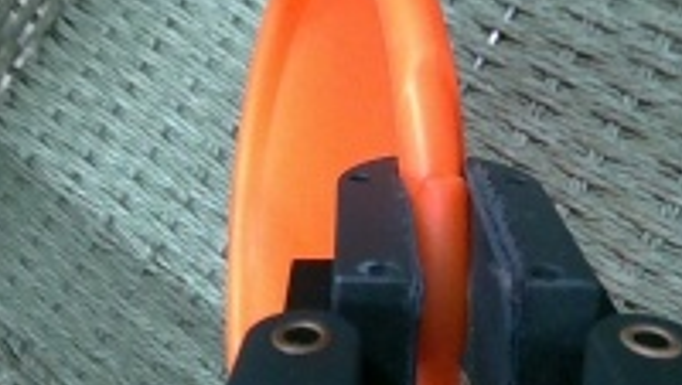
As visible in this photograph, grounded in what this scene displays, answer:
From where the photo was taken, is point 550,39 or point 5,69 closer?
point 550,39

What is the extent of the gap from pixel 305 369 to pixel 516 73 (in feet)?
0.64

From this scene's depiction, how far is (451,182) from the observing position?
0.09 meters

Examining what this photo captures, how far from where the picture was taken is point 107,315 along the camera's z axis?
11.16 inches

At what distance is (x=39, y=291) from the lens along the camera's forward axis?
299 mm

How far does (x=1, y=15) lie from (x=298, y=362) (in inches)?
11.49

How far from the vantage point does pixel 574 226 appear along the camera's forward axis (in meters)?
0.23

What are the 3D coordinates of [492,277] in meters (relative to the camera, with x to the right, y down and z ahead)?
(0.017, 0.009, 0.081)

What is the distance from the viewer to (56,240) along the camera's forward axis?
0.992ft

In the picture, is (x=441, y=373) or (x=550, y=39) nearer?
(x=441, y=373)

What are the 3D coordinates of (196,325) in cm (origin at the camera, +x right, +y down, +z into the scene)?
(-5.1, 4.7, 26.7)

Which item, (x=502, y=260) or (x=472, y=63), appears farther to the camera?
(x=472, y=63)

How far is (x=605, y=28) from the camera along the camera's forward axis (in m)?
0.24

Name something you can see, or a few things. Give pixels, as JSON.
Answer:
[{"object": "plate", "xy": [342, 144]}]

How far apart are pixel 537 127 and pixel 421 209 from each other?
155mm

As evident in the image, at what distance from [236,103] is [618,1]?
5.59 inches

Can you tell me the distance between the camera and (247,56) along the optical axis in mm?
290

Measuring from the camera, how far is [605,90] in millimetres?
231
